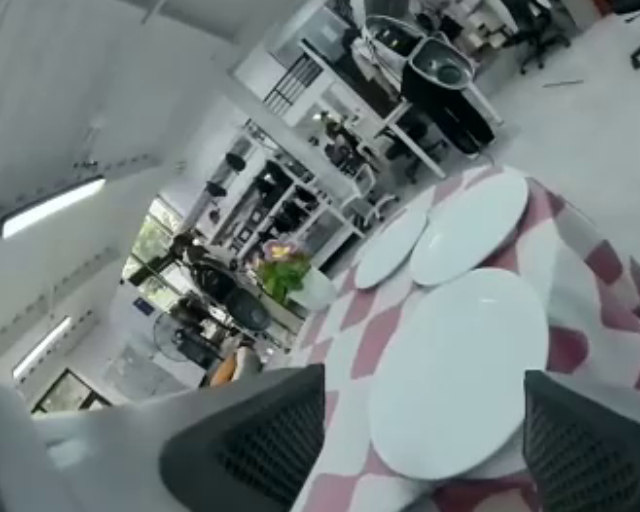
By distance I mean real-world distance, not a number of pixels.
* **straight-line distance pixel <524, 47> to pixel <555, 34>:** 49 cm
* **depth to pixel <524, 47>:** 242 cm
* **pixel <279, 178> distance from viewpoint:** 340 cm
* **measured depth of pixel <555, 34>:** 195 cm
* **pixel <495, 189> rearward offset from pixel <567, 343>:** 12 cm
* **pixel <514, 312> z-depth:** 15 cm
